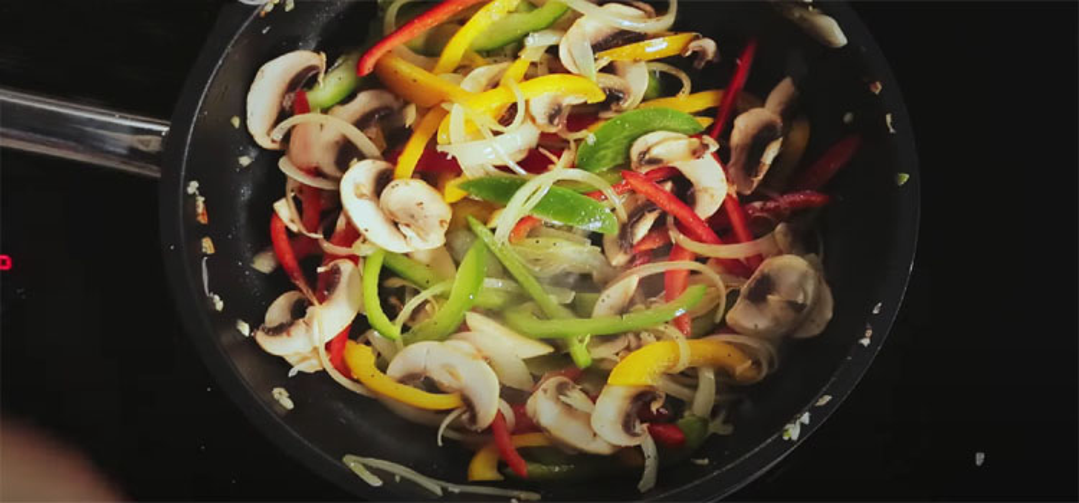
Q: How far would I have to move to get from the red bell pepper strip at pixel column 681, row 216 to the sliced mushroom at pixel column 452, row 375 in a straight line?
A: 105 mm
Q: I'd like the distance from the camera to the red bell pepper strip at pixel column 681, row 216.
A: 598 mm
